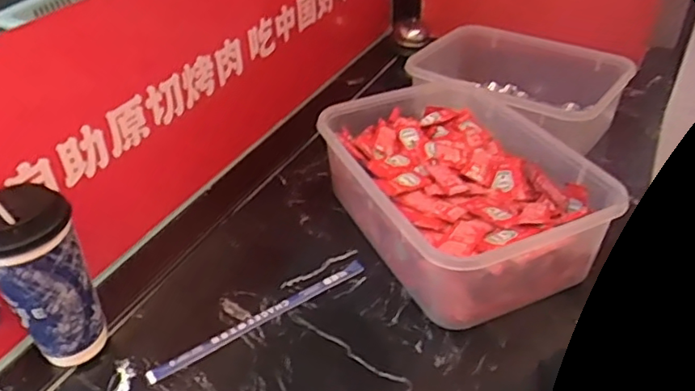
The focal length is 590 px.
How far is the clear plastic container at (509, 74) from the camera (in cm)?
95.7
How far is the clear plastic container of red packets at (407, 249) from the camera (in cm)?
74.4
